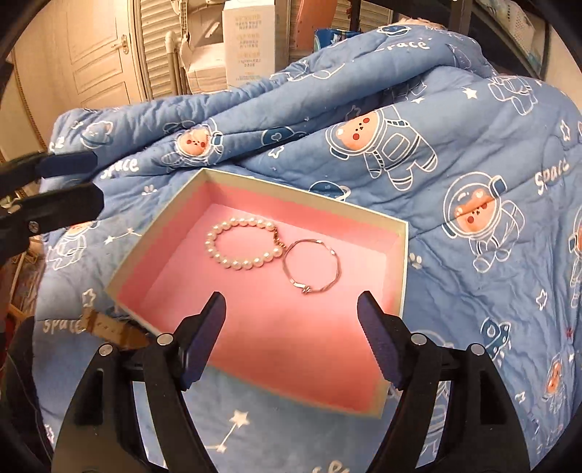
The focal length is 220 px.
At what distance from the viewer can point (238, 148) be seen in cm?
25.5

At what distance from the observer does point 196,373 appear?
0.217 feet

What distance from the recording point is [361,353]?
15.0cm

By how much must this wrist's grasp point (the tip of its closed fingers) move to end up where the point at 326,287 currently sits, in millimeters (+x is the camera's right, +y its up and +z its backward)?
(29, -8, -53)

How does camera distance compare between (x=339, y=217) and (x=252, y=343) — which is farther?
(x=339, y=217)

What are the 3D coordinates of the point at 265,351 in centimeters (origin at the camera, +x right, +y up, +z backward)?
(-1.9, -8.7, -15.1)

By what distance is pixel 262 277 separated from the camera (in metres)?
0.189

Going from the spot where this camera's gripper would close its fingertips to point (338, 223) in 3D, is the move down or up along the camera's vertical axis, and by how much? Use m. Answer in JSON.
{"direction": "up", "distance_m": 0.046}

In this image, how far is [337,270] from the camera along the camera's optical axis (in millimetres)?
192

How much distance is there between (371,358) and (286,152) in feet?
0.739

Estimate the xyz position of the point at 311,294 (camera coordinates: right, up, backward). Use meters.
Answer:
(0.018, -0.050, -0.181)

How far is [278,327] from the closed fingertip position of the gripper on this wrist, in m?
0.050

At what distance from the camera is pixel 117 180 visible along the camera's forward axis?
0.226 meters

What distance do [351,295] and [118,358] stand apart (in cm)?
17.1

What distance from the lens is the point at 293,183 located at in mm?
263

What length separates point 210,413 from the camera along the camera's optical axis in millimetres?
115

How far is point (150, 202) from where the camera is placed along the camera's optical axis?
231mm

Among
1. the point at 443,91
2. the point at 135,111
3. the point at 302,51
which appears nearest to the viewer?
the point at 443,91

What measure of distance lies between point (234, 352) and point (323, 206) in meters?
0.140

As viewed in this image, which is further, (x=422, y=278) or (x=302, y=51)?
(x=302, y=51)

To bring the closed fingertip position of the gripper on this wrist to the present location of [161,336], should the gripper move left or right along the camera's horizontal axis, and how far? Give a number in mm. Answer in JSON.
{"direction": "left", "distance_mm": 51}

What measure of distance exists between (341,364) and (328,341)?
21 millimetres

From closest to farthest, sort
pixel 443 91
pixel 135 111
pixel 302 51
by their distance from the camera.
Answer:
pixel 443 91 < pixel 135 111 < pixel 302 51

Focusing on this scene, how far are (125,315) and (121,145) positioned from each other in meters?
0.225

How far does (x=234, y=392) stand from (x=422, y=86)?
36.9cm

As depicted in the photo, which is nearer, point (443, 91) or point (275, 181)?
point (443, 91)

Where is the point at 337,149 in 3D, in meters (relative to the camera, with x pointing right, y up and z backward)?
(0.047, 0.086, -0.213)
